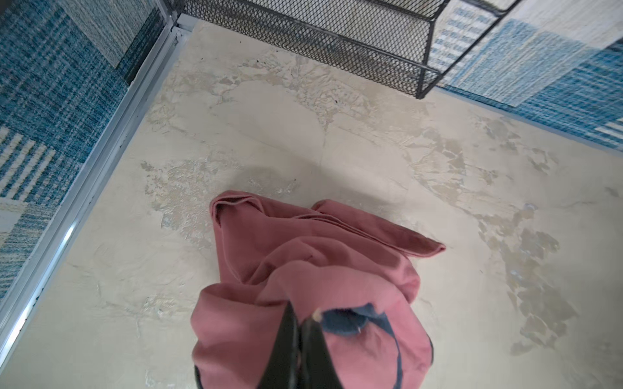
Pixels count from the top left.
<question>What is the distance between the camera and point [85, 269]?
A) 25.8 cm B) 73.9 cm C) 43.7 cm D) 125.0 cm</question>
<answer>A</answer>
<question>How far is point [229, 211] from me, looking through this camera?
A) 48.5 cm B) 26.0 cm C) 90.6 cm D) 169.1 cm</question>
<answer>B</answer>
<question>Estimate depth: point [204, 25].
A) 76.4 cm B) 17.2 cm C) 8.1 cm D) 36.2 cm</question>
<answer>D</answer>
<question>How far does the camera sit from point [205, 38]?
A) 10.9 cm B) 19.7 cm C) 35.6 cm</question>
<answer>C</answer>
